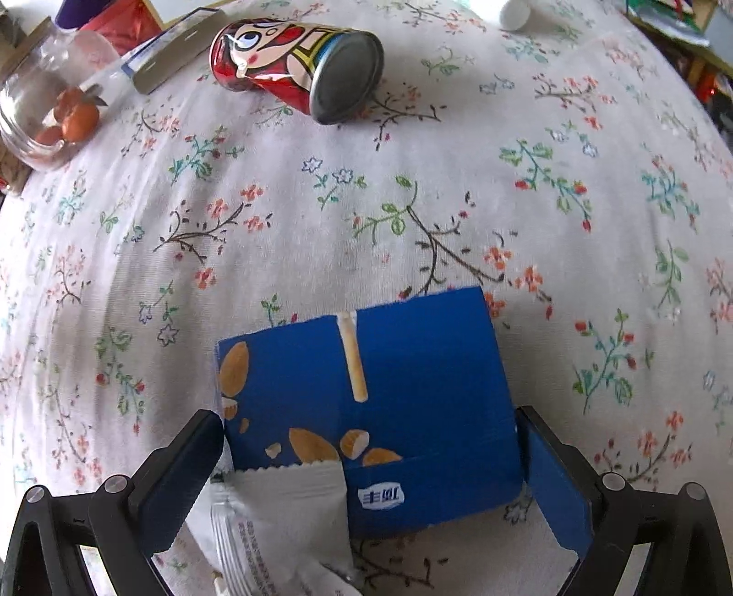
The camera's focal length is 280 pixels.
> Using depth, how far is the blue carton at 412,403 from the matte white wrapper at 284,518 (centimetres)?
5.0 cm.
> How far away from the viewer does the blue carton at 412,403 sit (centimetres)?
8.6 cm.
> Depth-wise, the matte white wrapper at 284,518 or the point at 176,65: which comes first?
The matte white wrapper at 284,518.
